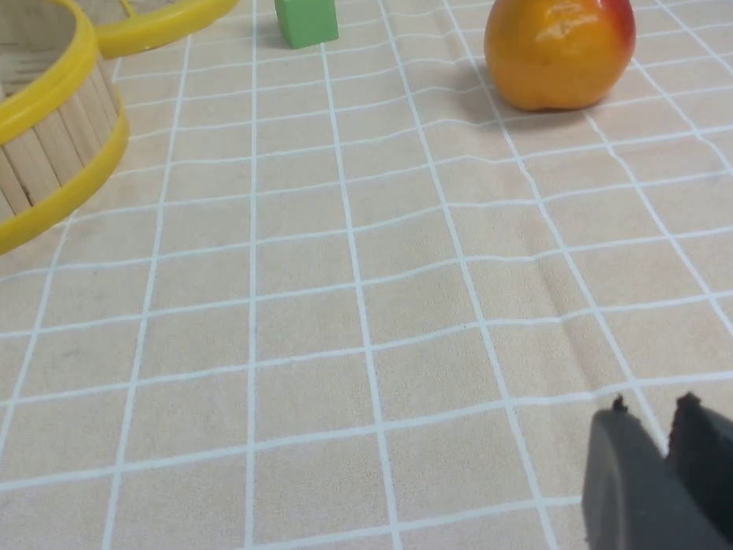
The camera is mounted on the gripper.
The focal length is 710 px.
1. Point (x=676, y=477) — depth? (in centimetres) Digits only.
9.8
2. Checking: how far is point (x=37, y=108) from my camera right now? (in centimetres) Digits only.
34.8
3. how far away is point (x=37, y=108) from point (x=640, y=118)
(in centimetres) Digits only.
30.9
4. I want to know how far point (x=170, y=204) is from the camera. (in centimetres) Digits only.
37.8
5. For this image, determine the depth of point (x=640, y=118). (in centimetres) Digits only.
39.1
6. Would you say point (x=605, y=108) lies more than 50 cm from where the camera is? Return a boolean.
false
